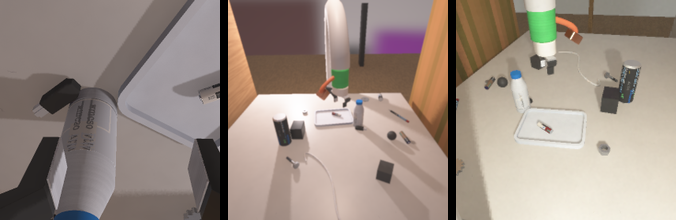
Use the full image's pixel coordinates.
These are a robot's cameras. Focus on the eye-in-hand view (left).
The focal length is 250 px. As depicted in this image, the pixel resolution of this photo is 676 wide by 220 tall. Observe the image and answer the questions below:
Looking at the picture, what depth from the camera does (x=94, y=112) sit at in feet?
0.708

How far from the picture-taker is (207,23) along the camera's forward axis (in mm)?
195

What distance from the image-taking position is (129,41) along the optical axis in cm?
21.1

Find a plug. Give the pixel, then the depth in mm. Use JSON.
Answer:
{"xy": [58, 98], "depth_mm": 235}

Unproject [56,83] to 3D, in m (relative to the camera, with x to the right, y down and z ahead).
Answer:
(-0.051, -0.026, 0.242)

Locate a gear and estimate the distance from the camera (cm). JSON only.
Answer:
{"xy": [194, 218], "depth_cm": 37.9}

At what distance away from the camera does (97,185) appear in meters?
0.171

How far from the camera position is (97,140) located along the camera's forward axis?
193mm

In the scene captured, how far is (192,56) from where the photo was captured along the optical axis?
214mm

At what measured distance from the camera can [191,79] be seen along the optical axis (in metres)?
0.229

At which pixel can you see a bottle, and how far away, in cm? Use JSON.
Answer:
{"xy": [86, 171], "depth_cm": 17.2}

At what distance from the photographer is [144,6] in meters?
0.192
